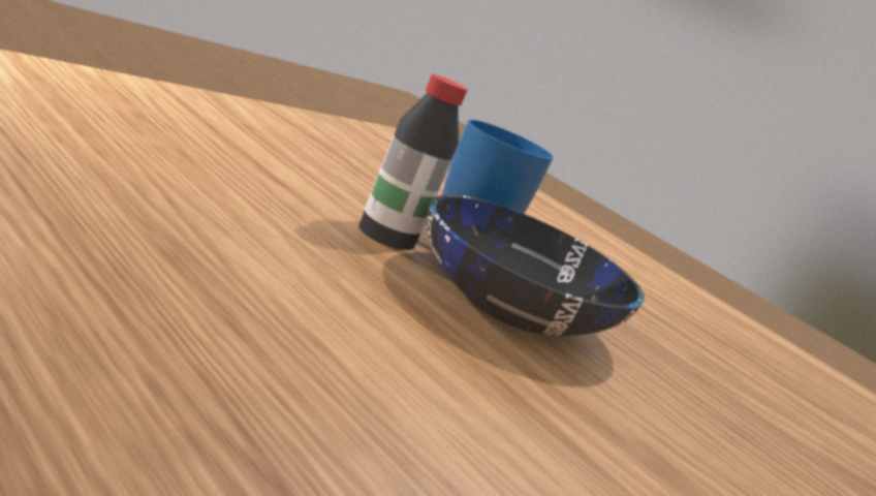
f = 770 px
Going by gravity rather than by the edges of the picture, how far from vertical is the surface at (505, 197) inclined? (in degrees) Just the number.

4

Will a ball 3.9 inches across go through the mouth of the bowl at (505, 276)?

Yes.

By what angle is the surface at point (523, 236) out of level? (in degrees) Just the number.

62

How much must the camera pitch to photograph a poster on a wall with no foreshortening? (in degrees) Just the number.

18

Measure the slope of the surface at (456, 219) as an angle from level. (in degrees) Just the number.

60

